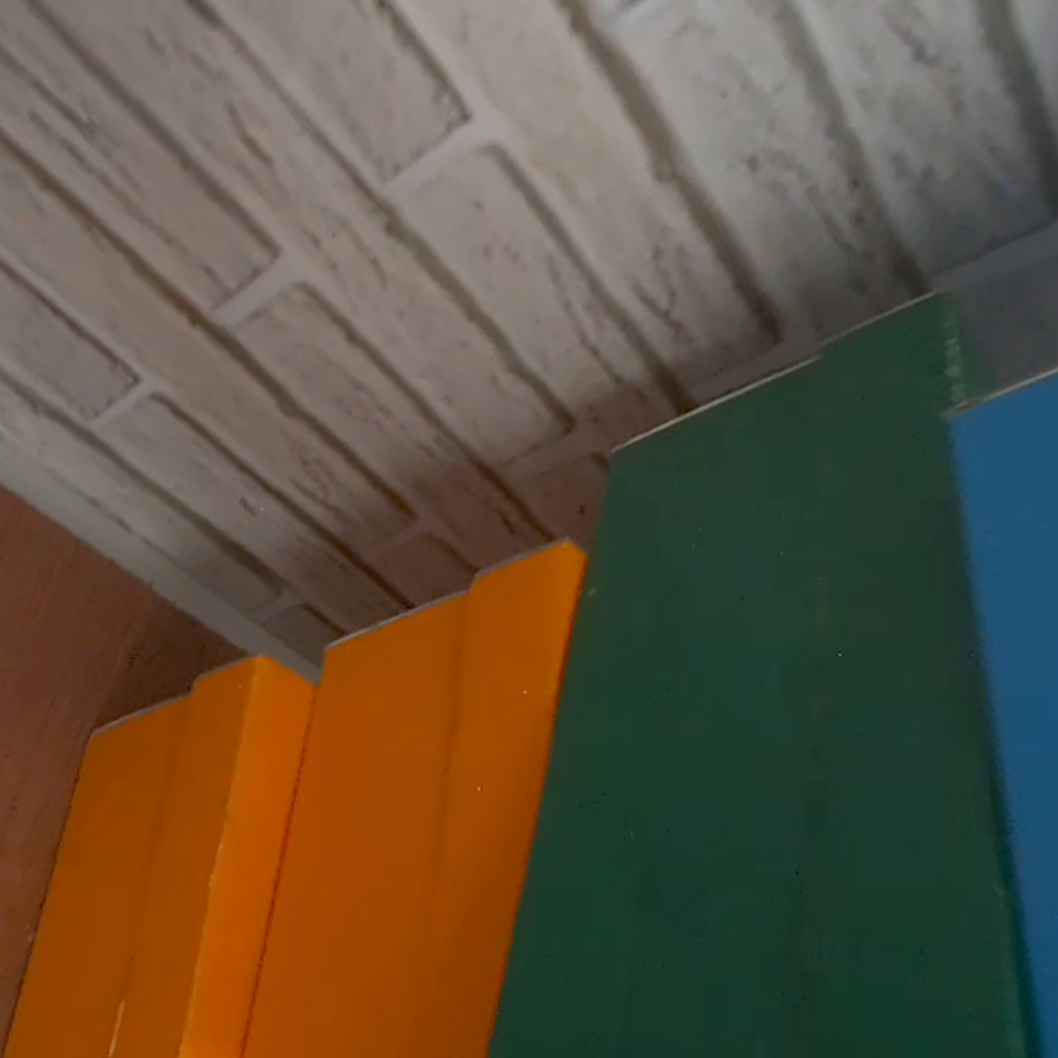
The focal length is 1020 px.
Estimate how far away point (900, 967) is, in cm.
19.5
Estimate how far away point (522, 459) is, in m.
0.459
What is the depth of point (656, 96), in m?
0.320
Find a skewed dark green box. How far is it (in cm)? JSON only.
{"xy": [762, 1028], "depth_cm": 20.8}
